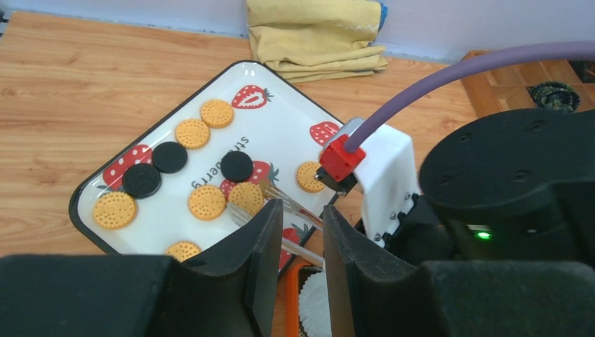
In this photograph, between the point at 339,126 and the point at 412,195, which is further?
the point at 339,126

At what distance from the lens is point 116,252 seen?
0.35 m

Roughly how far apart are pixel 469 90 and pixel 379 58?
21.1 cm

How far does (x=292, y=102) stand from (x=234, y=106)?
0.317ft

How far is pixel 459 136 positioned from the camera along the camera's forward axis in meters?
0.13

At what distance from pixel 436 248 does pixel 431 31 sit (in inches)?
21.45

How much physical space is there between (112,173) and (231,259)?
1.277ft

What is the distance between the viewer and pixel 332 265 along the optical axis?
98 millimetres

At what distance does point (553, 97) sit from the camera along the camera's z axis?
22.57 inches

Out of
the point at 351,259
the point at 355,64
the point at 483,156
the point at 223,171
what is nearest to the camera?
the point at 351,259

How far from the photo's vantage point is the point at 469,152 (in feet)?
0.40

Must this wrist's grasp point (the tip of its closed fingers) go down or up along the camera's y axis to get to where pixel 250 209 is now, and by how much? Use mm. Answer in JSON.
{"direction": "down", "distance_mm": 34}

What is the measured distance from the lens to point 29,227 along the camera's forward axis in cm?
35.2

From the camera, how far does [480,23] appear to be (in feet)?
1.92

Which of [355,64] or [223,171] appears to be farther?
[355,64]

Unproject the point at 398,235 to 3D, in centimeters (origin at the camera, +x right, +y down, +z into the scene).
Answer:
(6.6, 4.4, 20.7)

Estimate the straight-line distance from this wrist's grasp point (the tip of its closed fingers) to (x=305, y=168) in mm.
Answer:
309

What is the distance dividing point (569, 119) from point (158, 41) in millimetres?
552

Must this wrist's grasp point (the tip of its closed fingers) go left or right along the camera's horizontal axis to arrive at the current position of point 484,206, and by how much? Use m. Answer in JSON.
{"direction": "right", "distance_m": 0.061}

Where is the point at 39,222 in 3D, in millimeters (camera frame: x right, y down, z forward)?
(-313, 61, 356)

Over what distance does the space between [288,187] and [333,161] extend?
0.28 metres

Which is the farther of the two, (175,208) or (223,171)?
(223,171)

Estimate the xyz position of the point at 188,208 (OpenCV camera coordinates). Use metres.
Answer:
(-0.151, 0.050, 0.400)

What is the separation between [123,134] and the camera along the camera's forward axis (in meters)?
0.42

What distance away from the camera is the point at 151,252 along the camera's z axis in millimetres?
368

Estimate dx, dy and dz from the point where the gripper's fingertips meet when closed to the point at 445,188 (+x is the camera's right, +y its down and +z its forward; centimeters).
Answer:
(5.6, -1.2, -3.2)

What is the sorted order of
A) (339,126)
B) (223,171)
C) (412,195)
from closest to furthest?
(412,195) < (223,171) < (339,126)
